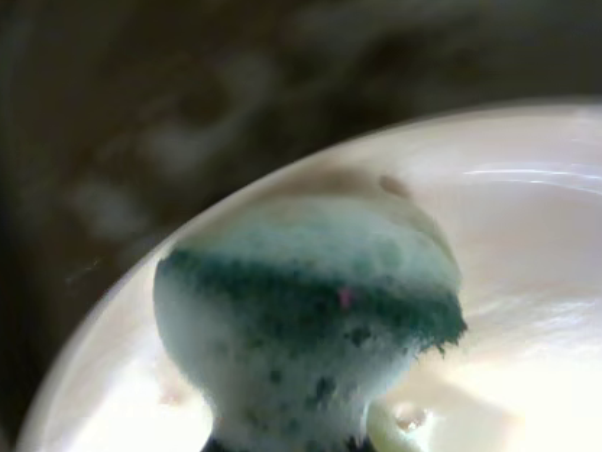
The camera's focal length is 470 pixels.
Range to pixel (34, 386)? about 0.108m
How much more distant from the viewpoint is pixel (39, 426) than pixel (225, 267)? about 0.037m
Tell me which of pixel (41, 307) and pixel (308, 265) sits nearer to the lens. pixel (308, 265)
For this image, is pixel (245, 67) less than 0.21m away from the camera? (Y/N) Y
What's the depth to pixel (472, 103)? about 0.089m
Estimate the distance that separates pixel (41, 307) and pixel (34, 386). about 0.020m
